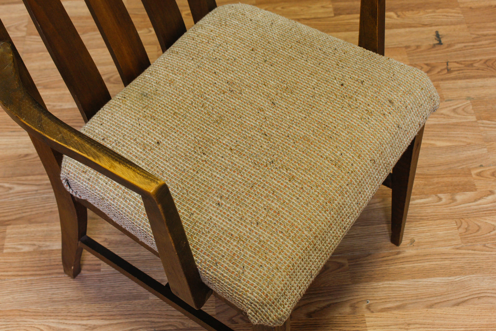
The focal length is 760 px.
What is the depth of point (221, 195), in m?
1.193
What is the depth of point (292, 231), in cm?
116.4
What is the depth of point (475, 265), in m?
1.600
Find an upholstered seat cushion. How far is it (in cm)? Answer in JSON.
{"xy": [257, 147], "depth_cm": 123.7}
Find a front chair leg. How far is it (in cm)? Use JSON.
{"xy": [403, 188], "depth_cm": 150.3}
